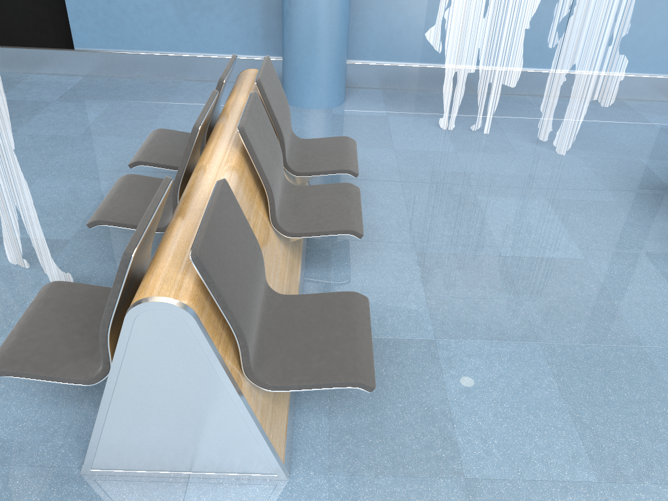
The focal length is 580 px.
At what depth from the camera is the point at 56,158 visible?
4151 mm

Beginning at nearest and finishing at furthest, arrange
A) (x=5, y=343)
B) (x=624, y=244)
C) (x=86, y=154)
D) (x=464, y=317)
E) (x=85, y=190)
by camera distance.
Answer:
(x=5, y=343), (x=464, y=317), (x=624, y=244), (x=85, y=190), (x=86, y=154)

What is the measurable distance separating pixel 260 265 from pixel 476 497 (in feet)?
3.69

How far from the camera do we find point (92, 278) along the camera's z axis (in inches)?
117

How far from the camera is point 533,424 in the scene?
7.58ft

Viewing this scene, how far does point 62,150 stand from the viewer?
4268mm

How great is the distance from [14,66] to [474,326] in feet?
17.3

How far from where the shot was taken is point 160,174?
4.01 m

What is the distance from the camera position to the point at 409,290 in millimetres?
3018

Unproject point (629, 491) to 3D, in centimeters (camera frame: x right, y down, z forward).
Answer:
(106, 86, 207)

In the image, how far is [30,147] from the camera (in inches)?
169

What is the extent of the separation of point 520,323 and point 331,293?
1079mm

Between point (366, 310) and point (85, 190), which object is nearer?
point (366, 310)

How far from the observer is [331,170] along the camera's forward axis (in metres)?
3.26

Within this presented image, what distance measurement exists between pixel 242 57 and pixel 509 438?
4.58 m

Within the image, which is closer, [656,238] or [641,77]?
[656,238]

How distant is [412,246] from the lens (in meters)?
3.38

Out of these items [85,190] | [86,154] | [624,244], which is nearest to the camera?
[624,244]

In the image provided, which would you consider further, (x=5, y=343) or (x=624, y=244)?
(x=624, y=244)

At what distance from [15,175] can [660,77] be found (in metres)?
5.80

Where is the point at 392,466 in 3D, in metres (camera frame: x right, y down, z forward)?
(0.21, 0.79, 2.12)

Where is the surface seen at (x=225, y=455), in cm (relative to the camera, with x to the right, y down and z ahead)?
(-37, 70, 199)

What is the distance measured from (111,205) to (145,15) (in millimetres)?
3412
